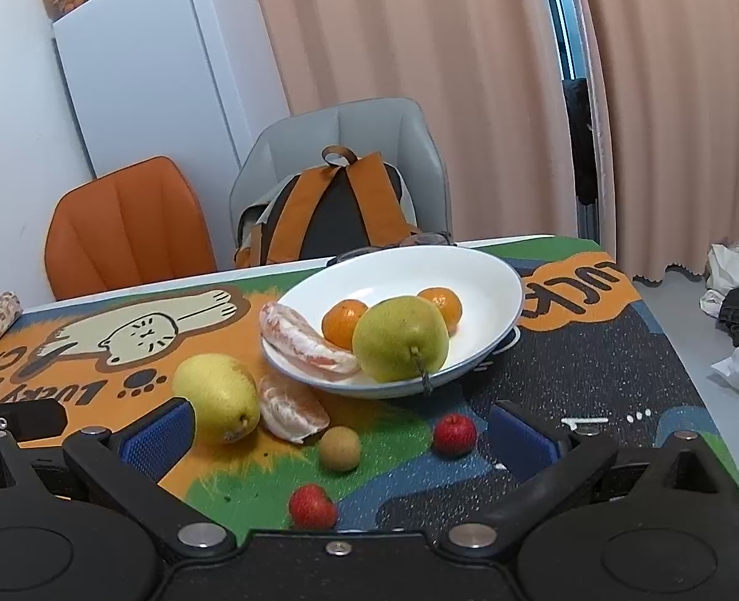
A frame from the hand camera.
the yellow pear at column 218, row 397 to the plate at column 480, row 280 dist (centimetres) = 23
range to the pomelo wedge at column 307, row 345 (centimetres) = 32
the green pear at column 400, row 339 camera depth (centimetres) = 26
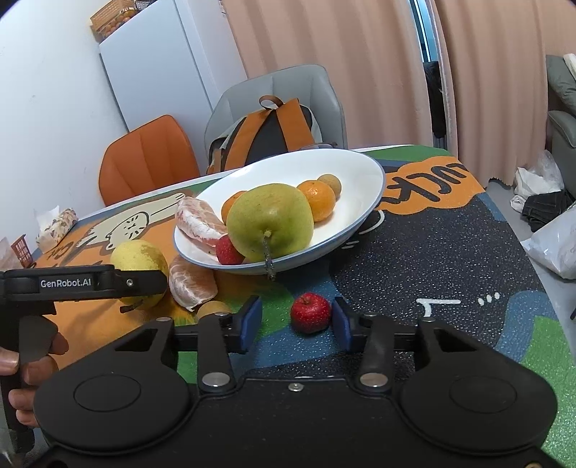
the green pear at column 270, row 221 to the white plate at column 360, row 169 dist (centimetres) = 14
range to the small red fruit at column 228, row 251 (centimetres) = 20
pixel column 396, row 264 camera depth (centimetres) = 19
